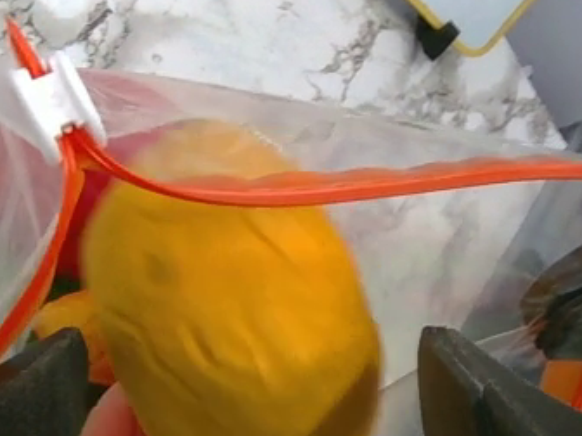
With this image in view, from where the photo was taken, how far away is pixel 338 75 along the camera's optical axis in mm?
528

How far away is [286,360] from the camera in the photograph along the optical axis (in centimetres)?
13.8

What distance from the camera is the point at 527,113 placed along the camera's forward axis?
69.7 cm

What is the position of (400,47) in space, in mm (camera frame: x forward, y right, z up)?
(587, 85, 131)

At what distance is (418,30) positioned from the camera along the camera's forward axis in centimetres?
60.7

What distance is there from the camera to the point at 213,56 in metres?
0.453

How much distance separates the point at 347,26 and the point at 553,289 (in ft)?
1.402

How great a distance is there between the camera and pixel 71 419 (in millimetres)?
134

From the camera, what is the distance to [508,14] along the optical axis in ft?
1.937

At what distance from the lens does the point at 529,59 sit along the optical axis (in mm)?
763

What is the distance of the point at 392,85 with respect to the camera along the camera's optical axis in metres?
0.568

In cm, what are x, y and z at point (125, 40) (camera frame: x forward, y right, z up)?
(41.3, -9.0, 9.6)

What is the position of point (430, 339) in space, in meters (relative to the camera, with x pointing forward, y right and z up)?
(0.136, 0.025, -0.022)

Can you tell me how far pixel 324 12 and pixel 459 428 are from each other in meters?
0.458
